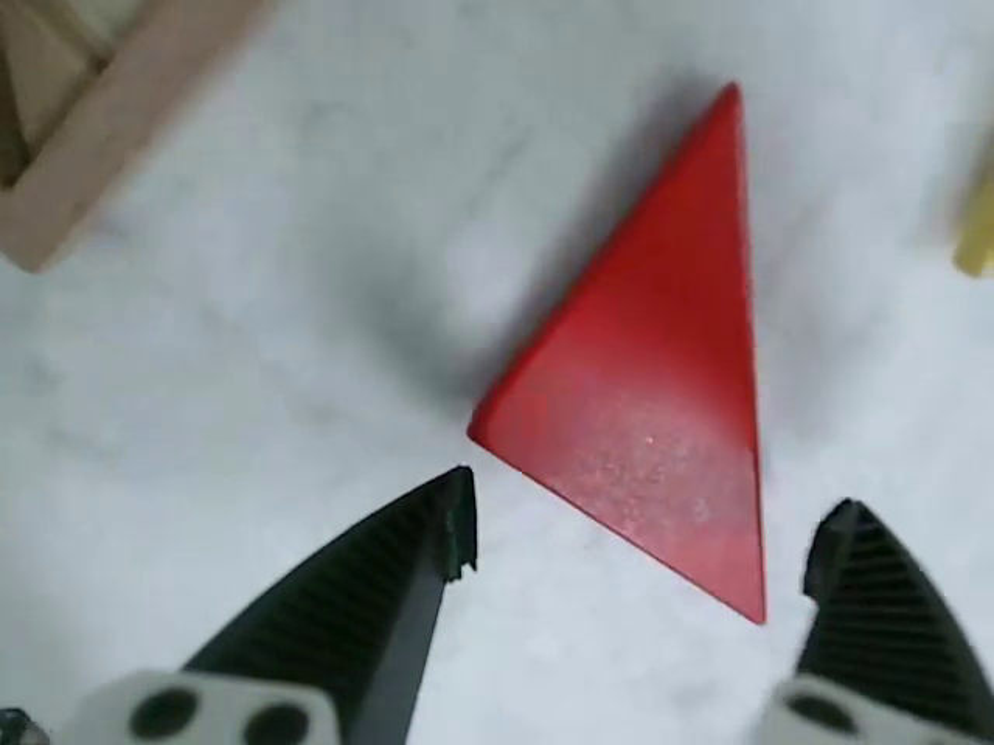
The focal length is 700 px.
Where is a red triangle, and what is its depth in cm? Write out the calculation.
Pixel: (660, 390)
Endpoints: (506, 366), (753, 354)
Size in pixels = √((753 - 506)² + (366 - 354)²) = 247 px
Physical size ≈ 4.1 cm
Distance = focal length · physical size / size in pixels = 700 · 4.1 / 247 = 11.6 cm
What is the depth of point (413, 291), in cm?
12.1
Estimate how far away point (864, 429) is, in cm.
12.5
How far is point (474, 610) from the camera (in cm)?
15.4
